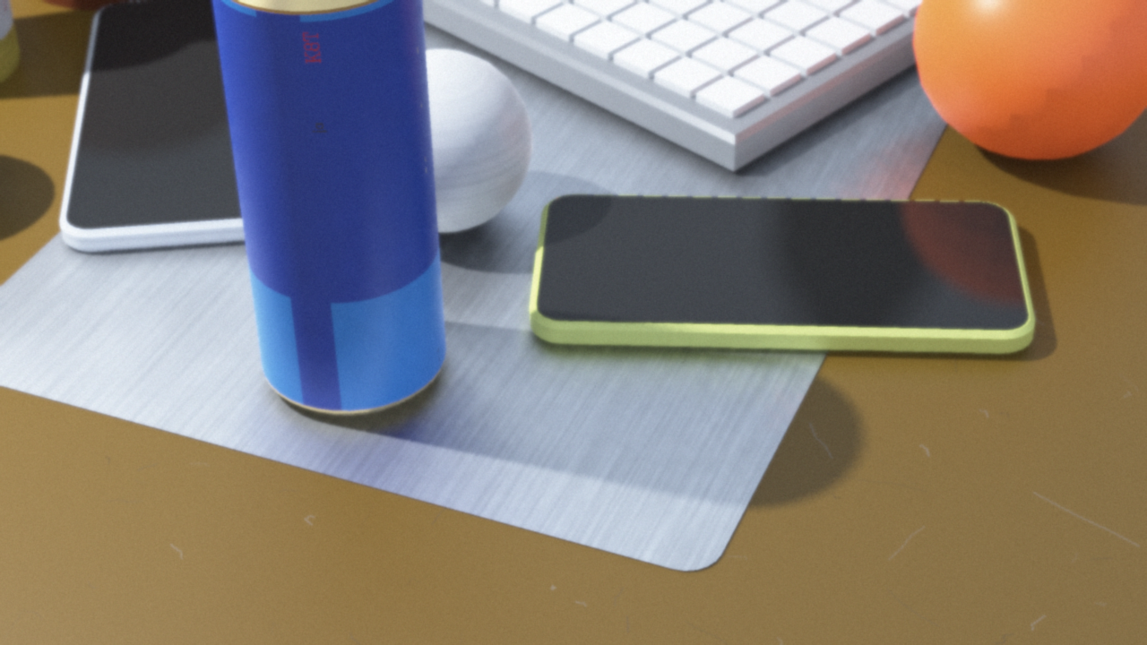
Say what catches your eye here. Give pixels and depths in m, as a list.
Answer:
- phone [152, 133]: 0.693 m

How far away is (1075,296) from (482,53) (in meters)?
0.240

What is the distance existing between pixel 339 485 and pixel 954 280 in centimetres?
19.4

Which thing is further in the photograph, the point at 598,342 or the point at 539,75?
the point at 539,75

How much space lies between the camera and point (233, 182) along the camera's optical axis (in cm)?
66.8

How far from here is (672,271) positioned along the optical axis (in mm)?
624

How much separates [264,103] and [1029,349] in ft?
0.770

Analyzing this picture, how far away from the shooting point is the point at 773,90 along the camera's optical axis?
69.5cm

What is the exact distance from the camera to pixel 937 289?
2.016ft

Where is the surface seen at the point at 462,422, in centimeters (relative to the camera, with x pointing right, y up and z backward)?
(-3.1, -2.8, -58.1)

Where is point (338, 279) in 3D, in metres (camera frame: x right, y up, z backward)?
(-0.063, 0.011, -0.552)

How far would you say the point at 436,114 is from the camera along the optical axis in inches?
24.40

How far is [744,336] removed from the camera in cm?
60.2

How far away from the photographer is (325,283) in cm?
55.2

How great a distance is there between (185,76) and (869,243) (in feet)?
0.821

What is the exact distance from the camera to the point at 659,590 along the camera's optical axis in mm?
527

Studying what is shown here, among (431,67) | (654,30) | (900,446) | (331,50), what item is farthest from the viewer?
(654,30)

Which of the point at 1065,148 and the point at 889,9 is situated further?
the point at 889,9
